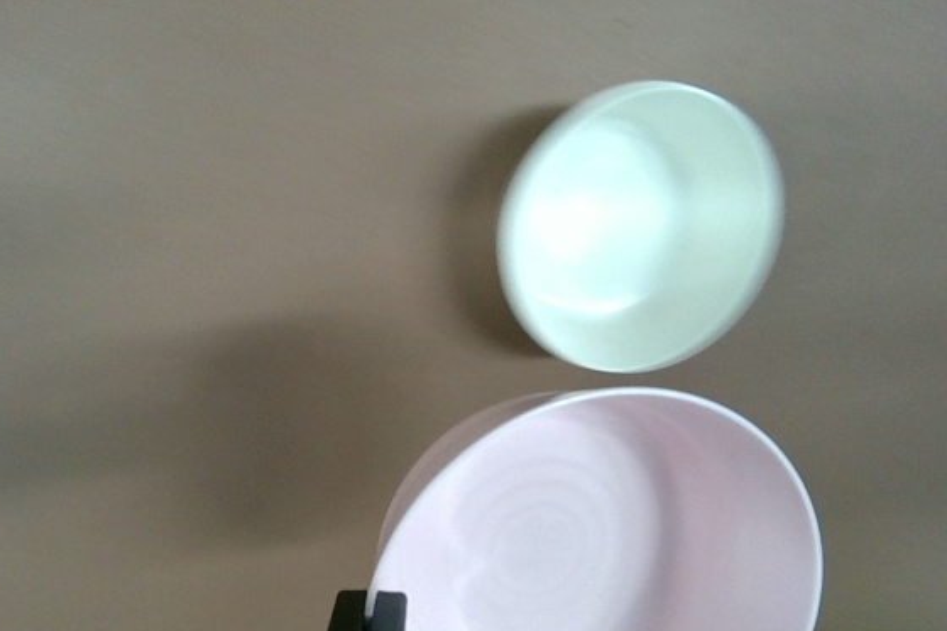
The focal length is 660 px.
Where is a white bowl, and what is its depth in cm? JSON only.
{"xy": [641, 224], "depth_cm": 29.1}
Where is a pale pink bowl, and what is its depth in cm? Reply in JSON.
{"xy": [616, 564], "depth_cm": 19.8}
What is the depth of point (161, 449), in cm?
31.6
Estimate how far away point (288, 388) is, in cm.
31.3
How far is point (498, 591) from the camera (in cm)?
19.6
